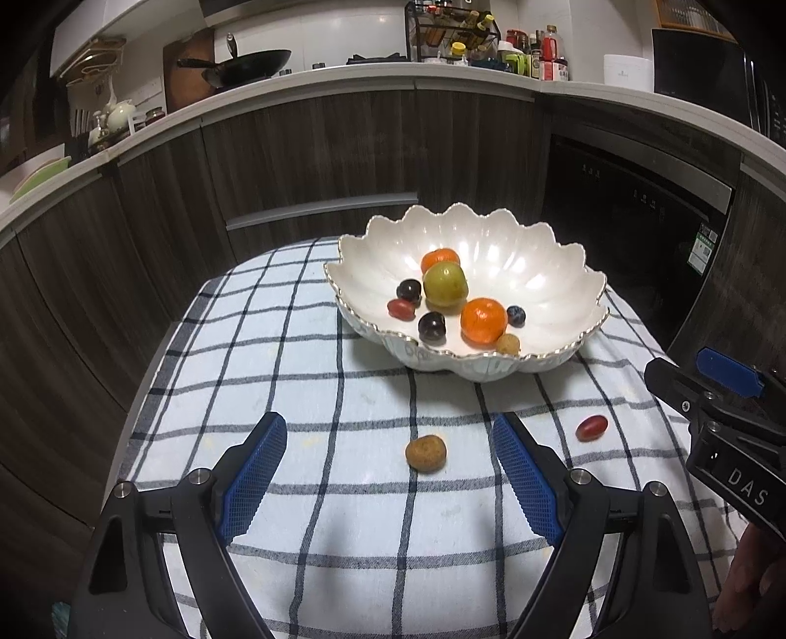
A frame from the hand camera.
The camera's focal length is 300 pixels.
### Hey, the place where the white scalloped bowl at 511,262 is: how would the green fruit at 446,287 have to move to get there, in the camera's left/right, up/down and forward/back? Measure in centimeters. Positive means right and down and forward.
[10, -5, 7]

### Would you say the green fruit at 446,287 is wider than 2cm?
Yes

